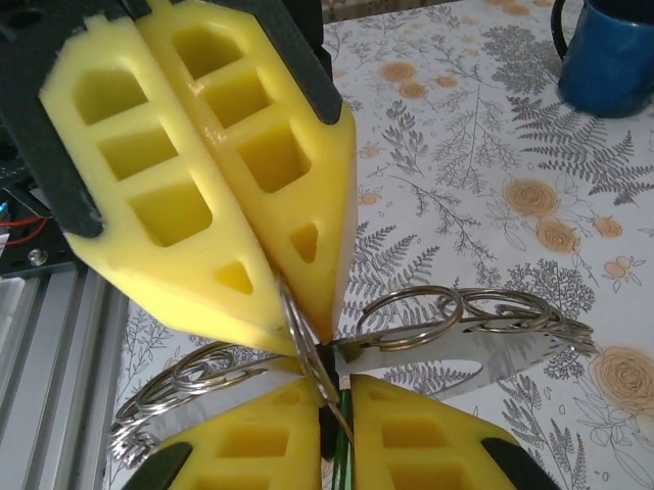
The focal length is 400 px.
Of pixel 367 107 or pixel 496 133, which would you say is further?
pixel 367 107

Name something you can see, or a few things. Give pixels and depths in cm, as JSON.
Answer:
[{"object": "blue mug", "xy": [610, 51], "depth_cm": 32.2}]

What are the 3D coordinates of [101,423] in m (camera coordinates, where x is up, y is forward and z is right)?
(-0.111, 0.245, -0.142)

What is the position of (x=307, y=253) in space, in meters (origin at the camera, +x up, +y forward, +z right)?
(-0.002, 0.068, -0.004)

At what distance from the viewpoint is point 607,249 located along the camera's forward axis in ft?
0.929

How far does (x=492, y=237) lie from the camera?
0.299 meters

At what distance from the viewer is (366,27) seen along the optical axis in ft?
1.683

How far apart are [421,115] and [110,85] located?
362 millimetres

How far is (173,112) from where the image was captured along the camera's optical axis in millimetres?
65

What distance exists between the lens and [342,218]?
6.7 centimetres

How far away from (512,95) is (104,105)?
0.418 metres

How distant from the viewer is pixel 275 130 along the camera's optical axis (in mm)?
69

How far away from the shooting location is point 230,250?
0.061 metres

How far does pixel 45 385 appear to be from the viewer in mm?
260

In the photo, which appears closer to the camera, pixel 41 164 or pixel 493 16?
pixel 41 164

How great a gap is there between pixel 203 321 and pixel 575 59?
0.419m

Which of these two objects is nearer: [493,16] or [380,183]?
[380,183]

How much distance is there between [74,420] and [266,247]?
0.261 meters
